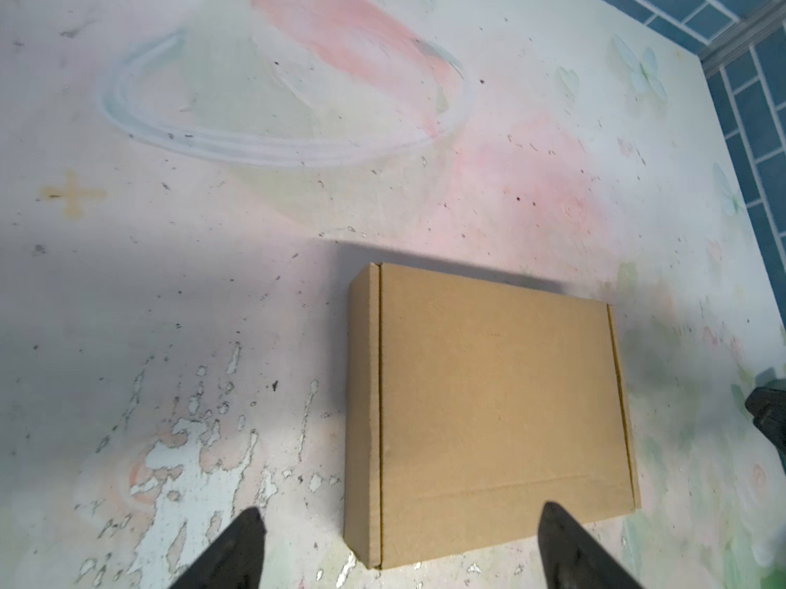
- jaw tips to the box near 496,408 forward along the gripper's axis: 10 centimetres.
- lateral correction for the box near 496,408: Right.
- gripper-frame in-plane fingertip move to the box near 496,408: Right: 6 centimetres, down: 5 centimetres.
